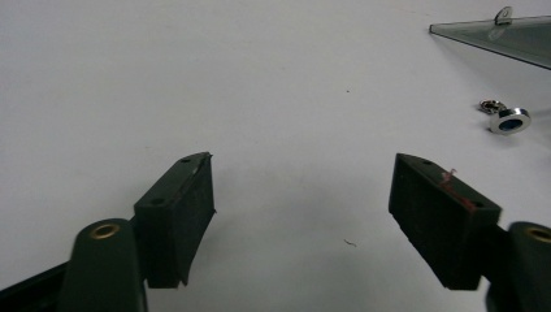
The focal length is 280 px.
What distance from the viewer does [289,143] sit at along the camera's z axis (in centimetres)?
14.2

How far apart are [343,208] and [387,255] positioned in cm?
2.6

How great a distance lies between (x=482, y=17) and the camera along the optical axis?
0.875ft

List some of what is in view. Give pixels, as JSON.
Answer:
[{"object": "silver ring", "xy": [510, 121]}]

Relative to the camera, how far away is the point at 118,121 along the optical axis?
134mm

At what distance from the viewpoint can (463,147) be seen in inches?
6.24

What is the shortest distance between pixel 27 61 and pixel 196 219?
14.4 centimetres

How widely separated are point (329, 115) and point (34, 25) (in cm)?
18.1

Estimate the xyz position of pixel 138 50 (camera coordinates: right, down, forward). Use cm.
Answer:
(-8.2, -6.3, 16.7)

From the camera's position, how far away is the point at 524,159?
0.16m

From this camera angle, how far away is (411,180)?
85mm

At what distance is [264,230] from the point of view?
113 millimetres

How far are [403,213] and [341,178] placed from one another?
0.05 metres

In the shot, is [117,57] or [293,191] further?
[117,57]

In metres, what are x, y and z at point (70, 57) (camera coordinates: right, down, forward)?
(-0.113, -0.054, 0.154)

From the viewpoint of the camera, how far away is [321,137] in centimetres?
14.8

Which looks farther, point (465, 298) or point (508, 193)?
point (508, 193)

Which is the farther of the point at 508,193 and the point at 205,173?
the point at 508,193
